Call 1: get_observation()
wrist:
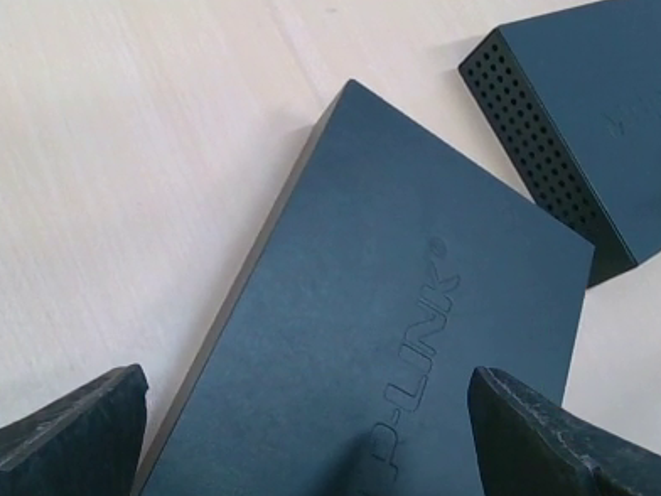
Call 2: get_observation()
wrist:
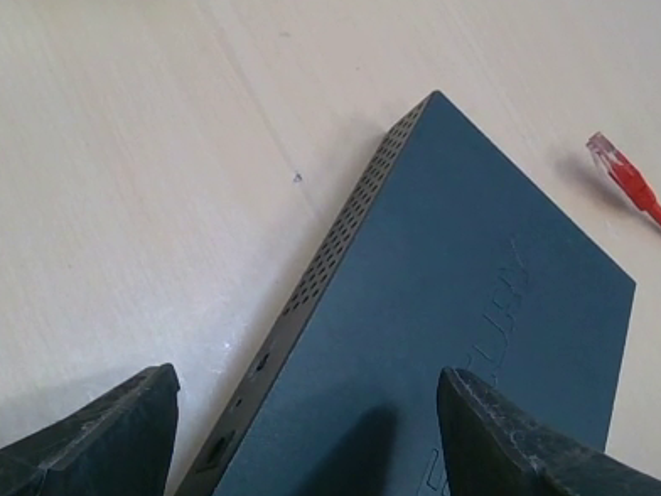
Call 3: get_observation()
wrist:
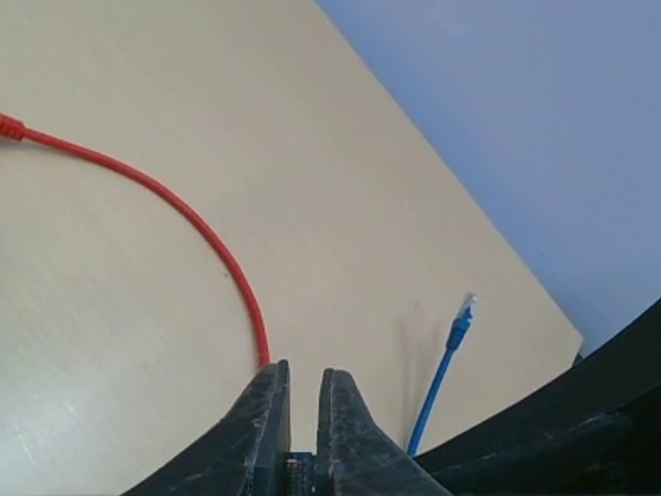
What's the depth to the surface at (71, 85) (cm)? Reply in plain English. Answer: Estimated at 42 centimeters.
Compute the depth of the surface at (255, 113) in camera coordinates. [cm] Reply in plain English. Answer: Depth: 53 centimeters.
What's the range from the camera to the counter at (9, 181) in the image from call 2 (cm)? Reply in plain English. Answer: Estimated at 15 centimeters.
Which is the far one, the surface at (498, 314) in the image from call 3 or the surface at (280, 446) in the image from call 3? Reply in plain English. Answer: Looks like the surface at (498, 314) in the image from call 3.
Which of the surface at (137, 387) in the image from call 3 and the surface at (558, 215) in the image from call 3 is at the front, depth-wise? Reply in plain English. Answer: the surface at (137, 387) in the image from call 3
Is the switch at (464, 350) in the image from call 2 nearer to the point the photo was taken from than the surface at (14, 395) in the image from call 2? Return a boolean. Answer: False
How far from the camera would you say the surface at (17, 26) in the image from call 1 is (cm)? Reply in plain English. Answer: About 19 centimeters from the camera.
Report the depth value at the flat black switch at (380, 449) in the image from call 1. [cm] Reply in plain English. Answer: Maybe 16 centimeters.
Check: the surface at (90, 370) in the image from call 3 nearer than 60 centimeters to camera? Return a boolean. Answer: True
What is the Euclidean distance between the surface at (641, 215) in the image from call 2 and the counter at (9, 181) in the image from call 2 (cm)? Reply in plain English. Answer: Somewhere around 26 centimeters.
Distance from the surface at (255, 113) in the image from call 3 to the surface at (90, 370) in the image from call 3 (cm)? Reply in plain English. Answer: I'd say 27 centimeters.
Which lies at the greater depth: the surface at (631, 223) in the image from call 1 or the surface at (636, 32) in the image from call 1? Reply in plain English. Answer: I think the surface at (636, 32) in the image from call 1.
